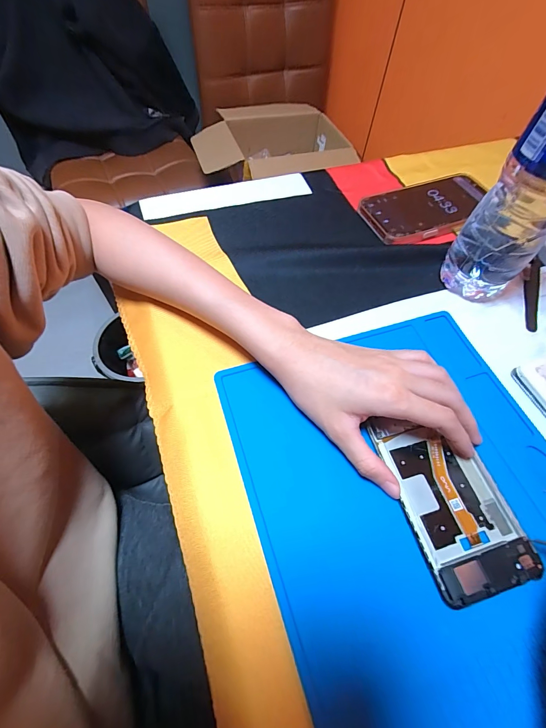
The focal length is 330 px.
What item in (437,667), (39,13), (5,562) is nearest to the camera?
(437,667)

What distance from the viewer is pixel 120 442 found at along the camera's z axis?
1.540 ft

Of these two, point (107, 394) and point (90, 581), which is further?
point (107, 394)

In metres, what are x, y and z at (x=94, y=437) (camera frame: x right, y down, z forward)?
(-0.247, 0.102, 0.456)

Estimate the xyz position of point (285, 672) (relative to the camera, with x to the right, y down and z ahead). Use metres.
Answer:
(0.007, 0.169, 0.181)

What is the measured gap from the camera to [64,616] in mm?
295

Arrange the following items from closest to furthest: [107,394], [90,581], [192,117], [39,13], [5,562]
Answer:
[5,562] → [90,581] → [107,394] → [39,13] → [192,117]

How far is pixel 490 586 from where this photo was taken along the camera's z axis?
19.8 cm

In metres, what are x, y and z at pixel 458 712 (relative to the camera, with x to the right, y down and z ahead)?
(0.099, 0.186, 0.176)

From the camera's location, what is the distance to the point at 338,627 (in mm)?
193

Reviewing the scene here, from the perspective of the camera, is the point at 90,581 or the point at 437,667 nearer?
the point at 437,667

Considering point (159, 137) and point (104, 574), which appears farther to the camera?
point (159, 137)

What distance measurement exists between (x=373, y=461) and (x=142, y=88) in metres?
1.30

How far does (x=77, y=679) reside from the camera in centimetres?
27.5

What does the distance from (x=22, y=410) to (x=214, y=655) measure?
21.2 cm

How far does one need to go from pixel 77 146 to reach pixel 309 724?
1.33 m

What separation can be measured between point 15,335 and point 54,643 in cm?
26.1

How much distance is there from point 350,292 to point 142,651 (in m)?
0.40

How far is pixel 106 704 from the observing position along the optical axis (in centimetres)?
28.2

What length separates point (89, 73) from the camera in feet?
3.03

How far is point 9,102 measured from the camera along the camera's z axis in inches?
36.77

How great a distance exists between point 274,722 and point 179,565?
0.565 feet

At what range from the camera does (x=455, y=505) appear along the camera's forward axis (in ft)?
0.74
